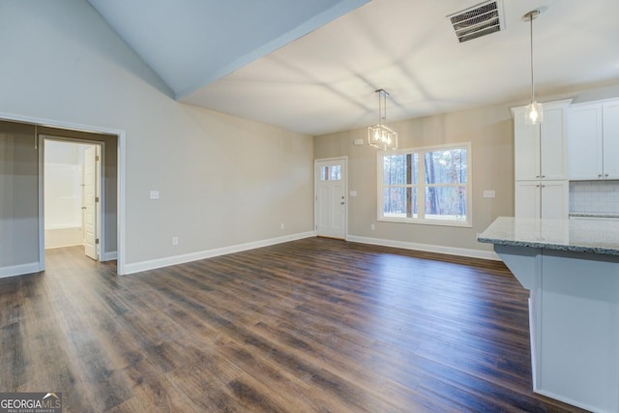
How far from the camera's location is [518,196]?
12.8 ft

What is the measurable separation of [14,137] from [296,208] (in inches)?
195

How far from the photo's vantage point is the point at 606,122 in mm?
3428

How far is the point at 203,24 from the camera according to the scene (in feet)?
9.69

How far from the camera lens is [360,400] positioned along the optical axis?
4.80 ft

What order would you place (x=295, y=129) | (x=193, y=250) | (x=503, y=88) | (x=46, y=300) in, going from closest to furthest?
(x=46, y=300), (x=503, y=88), (x=193, y=250), (x=295, y=129)

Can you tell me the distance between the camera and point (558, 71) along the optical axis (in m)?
3.24

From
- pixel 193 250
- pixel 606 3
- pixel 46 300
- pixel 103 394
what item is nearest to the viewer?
pixel 103 394

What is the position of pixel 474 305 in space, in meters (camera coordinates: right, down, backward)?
(1.69, 1.01, -2.68)

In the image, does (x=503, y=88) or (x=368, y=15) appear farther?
(x=503, y=88)

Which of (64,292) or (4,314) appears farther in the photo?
(64,292)

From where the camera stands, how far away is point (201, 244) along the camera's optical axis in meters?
4.65

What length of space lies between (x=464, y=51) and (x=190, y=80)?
11.8ft

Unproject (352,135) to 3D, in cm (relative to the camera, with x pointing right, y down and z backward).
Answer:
(103, -169, -624)

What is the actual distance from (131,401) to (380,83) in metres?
4.07

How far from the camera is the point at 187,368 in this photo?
1.75 meters

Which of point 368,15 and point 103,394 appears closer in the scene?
point 103,394

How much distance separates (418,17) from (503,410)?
290 centimetres

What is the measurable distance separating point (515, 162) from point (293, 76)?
3.54 meters

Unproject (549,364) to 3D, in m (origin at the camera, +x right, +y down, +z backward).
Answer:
(1.35, 0.89, -1.47)

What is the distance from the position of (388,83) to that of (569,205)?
316 cm

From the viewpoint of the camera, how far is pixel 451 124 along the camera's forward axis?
4895mm

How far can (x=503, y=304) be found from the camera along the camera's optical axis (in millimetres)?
2689
